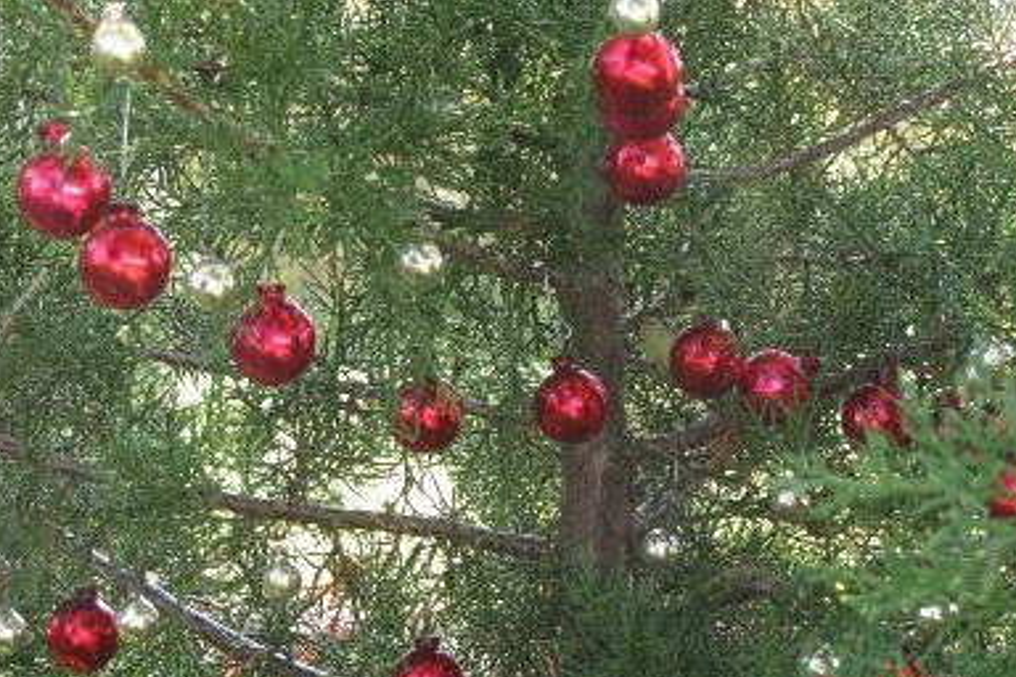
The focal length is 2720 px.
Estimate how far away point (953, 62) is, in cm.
203.1
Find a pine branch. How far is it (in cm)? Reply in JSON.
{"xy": [228, 636], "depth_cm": 216.8}
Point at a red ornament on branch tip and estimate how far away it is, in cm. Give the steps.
Pixel: (125, 260)
Edge pixels: (123, 308), (125, 204)
Apparent size = √((125 − 123)² + (308 − 204)²) = 104 px
True size ≈ 6.6 cm
Depth = focal length × true size / apparent size = 2720 × 6.6 / 104 = 172.6 cm
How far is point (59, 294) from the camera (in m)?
2.174
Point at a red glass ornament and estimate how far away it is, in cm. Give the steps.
Pixel: (62, 189)
Edge pixels: (46, 125), (72, 236)
Apparent size = √((72 − 46)² + (236 − 125)²) = 114 px
True size ≈ 7.2 cm
Depth = focal length × true size / apparent size = 2720 × 7.2 / 114 = 171.8 cm
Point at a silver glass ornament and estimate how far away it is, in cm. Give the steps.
Pixel: (117, 43)
Edge pixels: (112, 3), (123, 75)
Apparent size = √((123 − 112)² + (75 − 3)²) = 73 px
True size ≈ 4.3 cm
Depth = focal length × true size / apparent size = 2720 × 4.3 / 73 = 160.2 cm
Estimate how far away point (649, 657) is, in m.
1.934
